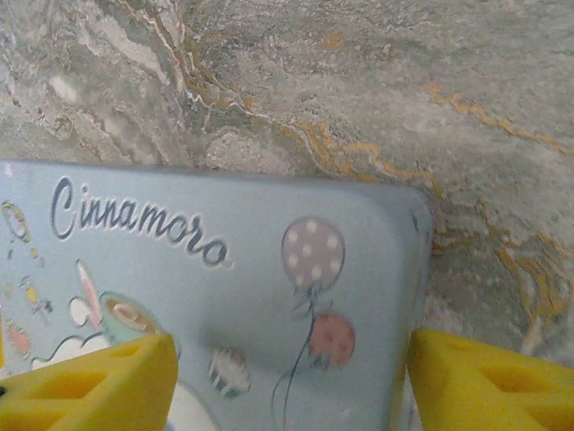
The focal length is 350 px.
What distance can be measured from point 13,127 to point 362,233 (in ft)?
1.050

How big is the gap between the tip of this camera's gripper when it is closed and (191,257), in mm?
37

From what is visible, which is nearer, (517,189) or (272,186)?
(272,186)

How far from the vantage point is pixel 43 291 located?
0.139 metres

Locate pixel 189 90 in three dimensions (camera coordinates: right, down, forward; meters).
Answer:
(-0.053, -0.067, 0.186)

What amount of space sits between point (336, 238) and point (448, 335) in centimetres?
3.9

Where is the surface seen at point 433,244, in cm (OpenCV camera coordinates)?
(5.7, 1.1, 13.7)

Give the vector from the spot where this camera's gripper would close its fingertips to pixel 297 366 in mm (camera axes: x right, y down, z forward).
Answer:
(1, 2, -8)

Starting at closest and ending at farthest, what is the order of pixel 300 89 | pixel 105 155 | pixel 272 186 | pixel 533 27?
1. pixel 272 186
2. pixel 533 27
3. pixel 300 89
4. pixel 105 155

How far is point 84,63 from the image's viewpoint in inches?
8.86

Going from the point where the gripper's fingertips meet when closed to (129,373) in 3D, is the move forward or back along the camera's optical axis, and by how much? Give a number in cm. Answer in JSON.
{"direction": "back", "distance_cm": 2.3}

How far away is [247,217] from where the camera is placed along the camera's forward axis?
0.087 m

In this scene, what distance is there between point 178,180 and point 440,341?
78 millimetres

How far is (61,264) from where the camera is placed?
13.0 cm

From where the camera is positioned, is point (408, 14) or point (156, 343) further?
point (408, 14)

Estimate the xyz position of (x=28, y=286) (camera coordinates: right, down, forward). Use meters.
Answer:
(-0.108, 0.029, 0.144)

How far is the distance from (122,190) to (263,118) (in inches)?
3.18

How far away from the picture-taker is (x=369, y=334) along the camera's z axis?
7.5 cm

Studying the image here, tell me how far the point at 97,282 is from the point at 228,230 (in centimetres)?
6.2

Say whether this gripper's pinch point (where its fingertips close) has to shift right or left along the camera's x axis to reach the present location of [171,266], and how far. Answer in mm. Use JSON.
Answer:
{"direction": "left", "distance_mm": 35}

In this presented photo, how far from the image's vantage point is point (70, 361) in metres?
0.075

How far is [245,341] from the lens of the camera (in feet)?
0.304

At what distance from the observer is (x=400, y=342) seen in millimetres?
78

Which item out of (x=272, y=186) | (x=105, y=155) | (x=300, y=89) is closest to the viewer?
(x=272, y=186)

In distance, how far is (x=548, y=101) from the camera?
11.5 cm

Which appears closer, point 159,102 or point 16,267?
point 16,267
